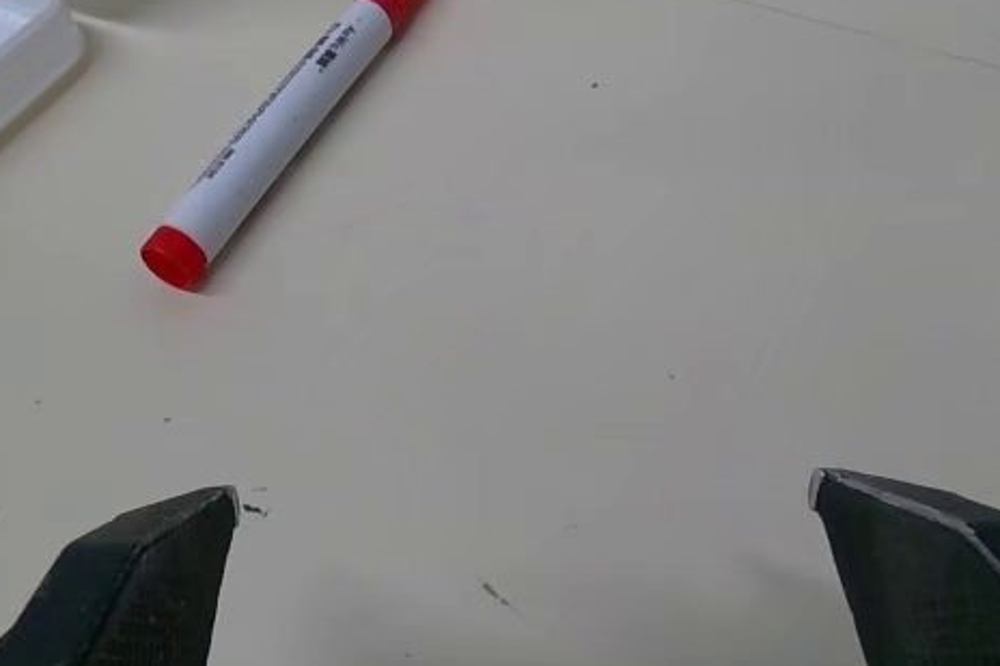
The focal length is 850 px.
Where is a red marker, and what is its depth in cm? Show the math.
Pixel: (285, 115)
Edges: (269, 93), (316, 132)
Size in the image = √((316 - 269)² + (132 - 93)²) = 61 px
Actual size ≈ 1.4 cm
Distance = focal length · actual size / size in the image = 850 · 1.4 / 61 = 19.5 cm
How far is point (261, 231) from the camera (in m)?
0.193
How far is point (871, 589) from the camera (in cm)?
9.0
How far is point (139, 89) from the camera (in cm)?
22.2
